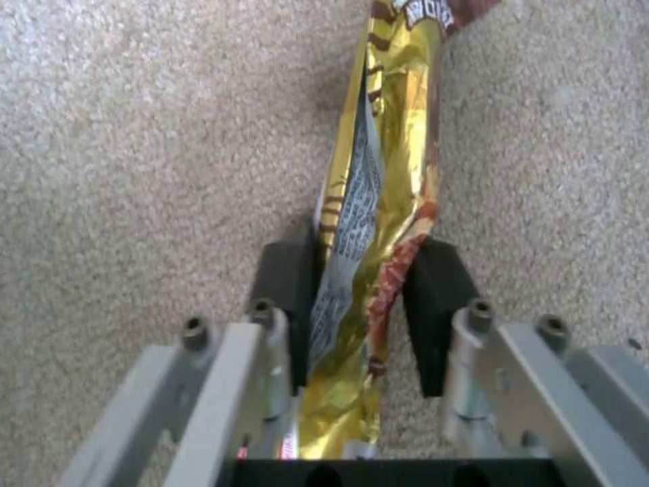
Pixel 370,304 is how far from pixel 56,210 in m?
0.123 m.
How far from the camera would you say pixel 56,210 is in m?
0.127 m.
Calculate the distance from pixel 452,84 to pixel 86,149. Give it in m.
0.147 m.
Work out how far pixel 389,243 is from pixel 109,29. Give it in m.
0.126 m.
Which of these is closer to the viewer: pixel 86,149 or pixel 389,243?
Pixel 389,243.
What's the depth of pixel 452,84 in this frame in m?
0.134 m.
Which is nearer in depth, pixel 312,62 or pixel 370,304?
Pixel 370,304.
